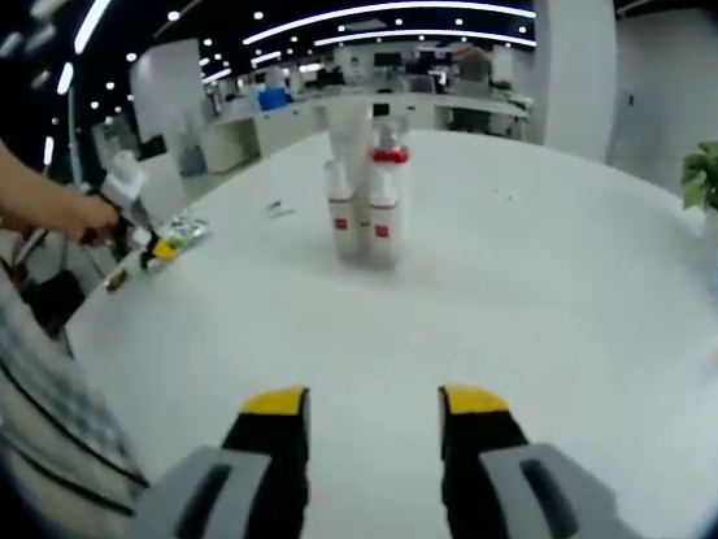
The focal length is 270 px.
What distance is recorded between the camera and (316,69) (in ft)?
14.588

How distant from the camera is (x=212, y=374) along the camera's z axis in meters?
0.224

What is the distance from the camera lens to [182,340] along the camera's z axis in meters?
0.258

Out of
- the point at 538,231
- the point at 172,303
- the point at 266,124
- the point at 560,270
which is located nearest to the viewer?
the point at 560,270

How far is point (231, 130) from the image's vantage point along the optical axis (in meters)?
3.091

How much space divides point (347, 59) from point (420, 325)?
5944 mm

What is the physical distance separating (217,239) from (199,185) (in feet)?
11.344

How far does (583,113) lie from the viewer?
1.458 metres

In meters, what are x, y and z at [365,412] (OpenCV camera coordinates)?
(0.004, 0.111, 0.191)

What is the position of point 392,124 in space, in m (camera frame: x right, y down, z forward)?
(0.033, -0.150, 0.250)

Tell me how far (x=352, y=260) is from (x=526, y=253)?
9.17 inches

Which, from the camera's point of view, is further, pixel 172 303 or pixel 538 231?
pixel 538 231

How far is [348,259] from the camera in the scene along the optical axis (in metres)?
0.339

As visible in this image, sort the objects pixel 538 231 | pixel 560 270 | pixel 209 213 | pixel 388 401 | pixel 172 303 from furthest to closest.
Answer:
pixel 209 213 → pixel 538 231 → pixel 172 303 → pixel 560 270 → pixel 388 401

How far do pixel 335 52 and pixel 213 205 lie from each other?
5.631 m

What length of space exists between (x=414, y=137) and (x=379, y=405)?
33.91 inches

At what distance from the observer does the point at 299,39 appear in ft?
12.935

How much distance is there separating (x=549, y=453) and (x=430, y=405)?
149 mm

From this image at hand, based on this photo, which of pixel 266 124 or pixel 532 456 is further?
pixel 266 124

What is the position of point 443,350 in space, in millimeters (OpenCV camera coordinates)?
(74, 72, 227)

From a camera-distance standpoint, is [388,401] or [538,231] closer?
[388,401]

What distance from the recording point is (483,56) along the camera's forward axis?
260.2 cm

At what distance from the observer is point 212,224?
1.557 feet
